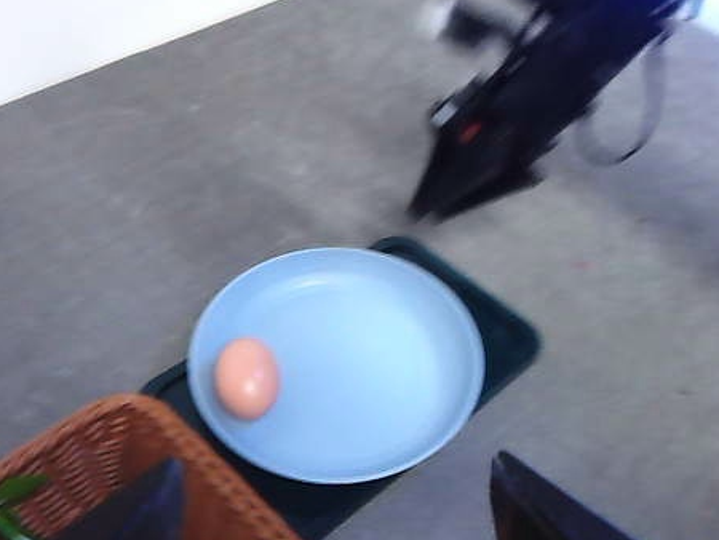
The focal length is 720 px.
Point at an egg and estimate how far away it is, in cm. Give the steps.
Pixel: (248, 384)
Opposite edges: (246, 337), (246, 419)
Size in pixels = 419 − 337 = 82 px
Actual size ≈ 5.6 cm
Distance = focal length × actual size ÷ size in pixels = 720 × 5.6 ÷ 82 = 49.2 cm
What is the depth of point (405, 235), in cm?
64.3
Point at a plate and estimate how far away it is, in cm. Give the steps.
Pixel: (376, 344)
Opposite edges: (189, 365), (483, 365)
Size in pixels = 483 − 189 = 294 px
Actual size ≈ 20.9 cm
Distance = focal length × actual size ÷ size in pixels = 720 × 20.9 ÷ 294 = 51.2 cm
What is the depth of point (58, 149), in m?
0.714
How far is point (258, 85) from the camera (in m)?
0.804
